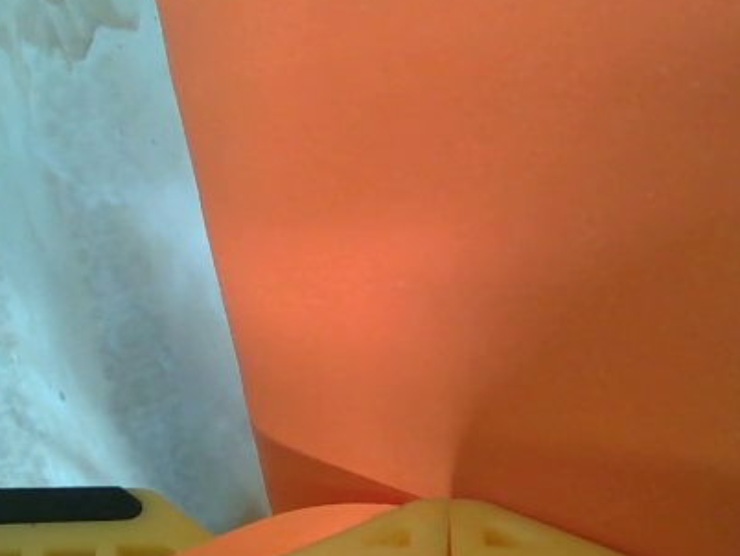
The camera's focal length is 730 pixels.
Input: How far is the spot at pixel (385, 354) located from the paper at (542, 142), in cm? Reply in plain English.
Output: About 3.9 cm apart.
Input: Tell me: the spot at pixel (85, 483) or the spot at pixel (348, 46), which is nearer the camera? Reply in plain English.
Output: The spot at pixel (348, 46) sits closer.
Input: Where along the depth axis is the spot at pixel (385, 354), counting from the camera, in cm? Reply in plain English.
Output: Depth: 9.7 cm.
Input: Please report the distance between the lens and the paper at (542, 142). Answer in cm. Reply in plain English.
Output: Close to 7.0 cm.
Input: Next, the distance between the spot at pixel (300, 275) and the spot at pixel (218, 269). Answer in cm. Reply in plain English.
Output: I get 2.5 cm.
